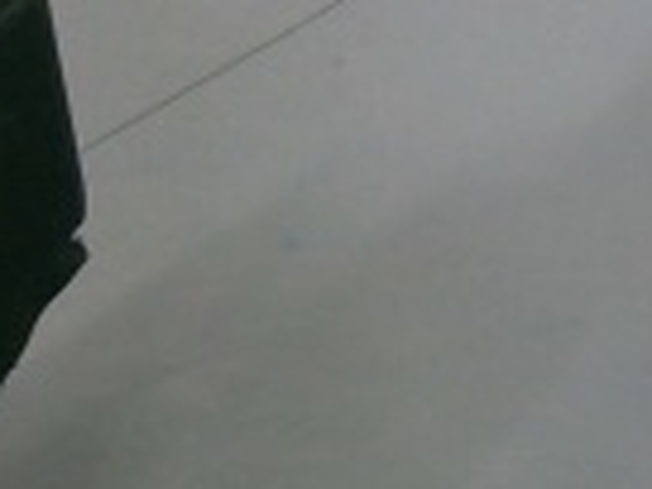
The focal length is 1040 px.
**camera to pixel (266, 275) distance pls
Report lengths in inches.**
roughly 5.2 inches

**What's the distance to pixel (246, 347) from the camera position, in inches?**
roughly 5.0 inches

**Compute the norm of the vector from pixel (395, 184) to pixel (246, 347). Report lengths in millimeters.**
roughly 27 millimeters

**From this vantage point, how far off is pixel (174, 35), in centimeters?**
roughly 14.0 centimeters

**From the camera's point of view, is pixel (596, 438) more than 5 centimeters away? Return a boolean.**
true

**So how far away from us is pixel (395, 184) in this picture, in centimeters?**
roughly 13.5 centimeters

